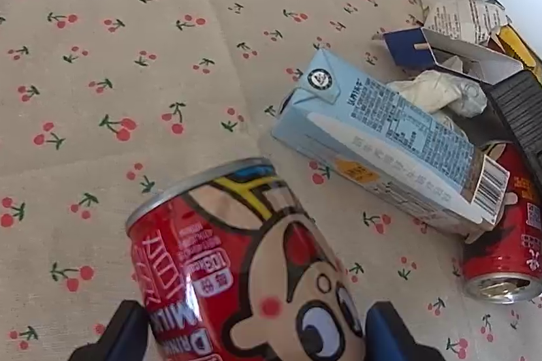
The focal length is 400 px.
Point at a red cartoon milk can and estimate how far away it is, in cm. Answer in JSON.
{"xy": [253, 320], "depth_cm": 9.7}
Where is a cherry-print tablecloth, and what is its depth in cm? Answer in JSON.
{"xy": [12, 163], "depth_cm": 16.3}
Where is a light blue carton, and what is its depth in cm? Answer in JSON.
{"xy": [390, 143], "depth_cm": 16.6}
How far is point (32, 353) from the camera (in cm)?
13.8
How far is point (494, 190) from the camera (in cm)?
17.5
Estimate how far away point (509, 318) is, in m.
0.21
